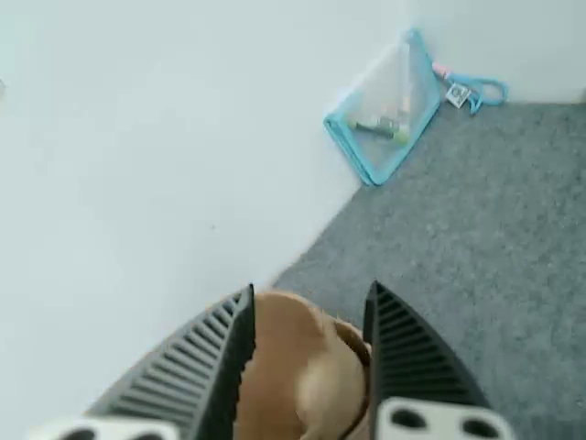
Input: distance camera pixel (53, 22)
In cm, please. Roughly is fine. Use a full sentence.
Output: The depth of pixel (53, 22) is 28 centimeters.
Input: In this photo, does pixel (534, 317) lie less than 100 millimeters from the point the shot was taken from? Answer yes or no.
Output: No
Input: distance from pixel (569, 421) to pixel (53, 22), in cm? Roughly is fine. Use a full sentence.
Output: The real-world distance between pixel (569, 421) and pixel (53, 22) is approximately 43 centimeters.
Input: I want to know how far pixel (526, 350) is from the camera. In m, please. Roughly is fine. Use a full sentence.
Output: From the viewpoint of this photo, pixel (526, 350) is 0.29 meters away.
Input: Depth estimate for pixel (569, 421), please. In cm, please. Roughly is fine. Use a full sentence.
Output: Relative to the camera, pixel (569, 421) sits at a depth of 26 centimeters.
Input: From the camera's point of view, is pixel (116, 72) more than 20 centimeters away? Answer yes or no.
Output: Yes
